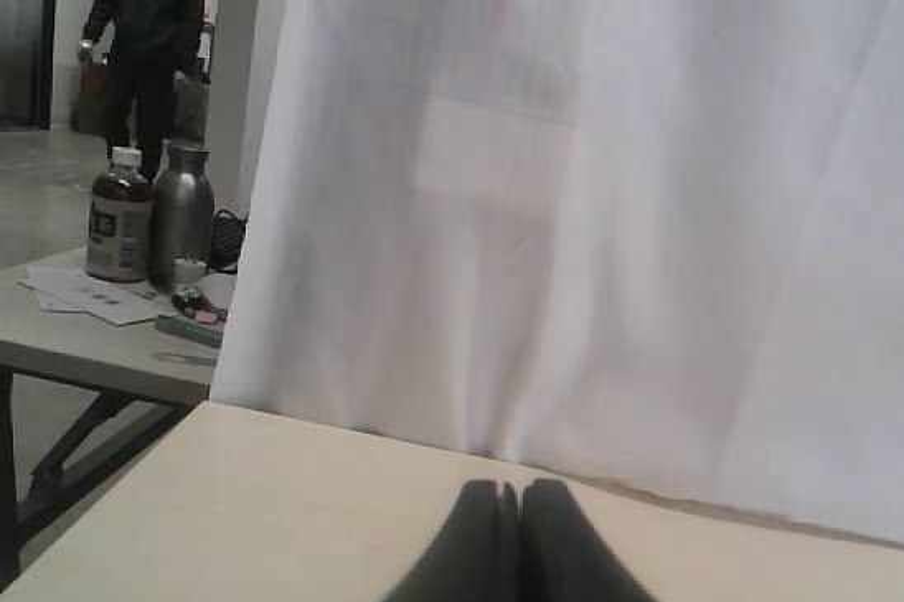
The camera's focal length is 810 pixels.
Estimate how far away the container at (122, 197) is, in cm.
96.3
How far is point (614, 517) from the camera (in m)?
0.669
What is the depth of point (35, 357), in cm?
76.2
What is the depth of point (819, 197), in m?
0.640
